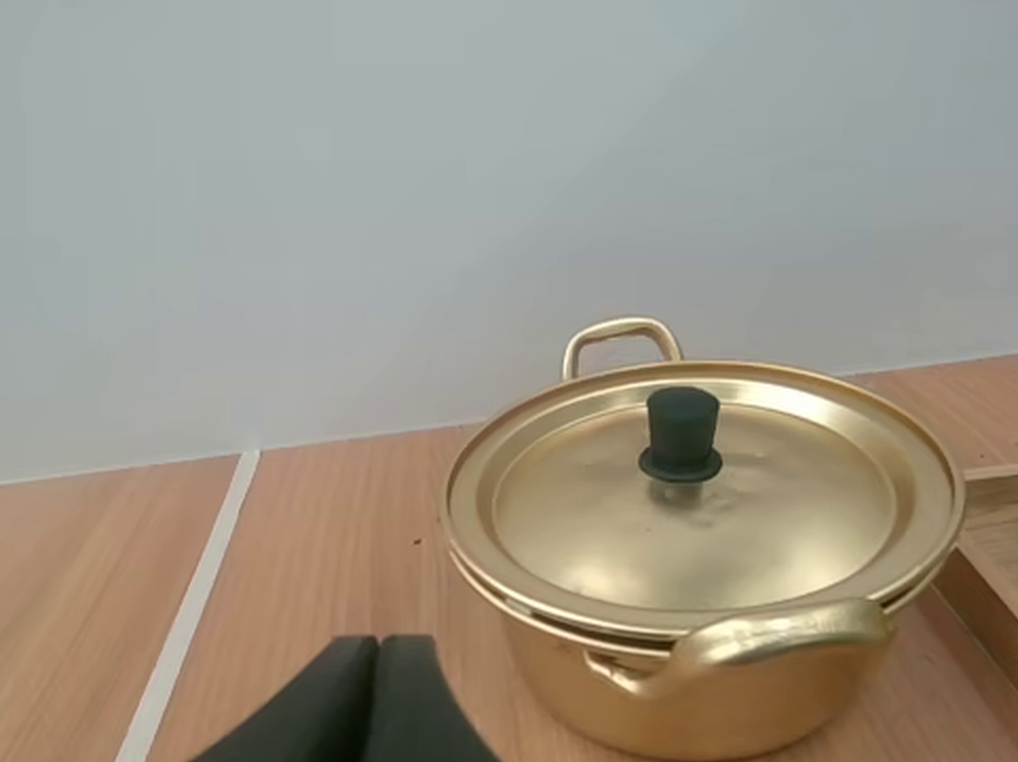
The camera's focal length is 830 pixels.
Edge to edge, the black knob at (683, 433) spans 21 millimetres.
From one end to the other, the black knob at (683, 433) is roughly 33 millimetres.
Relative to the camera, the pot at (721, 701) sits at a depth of 234 millimetres.
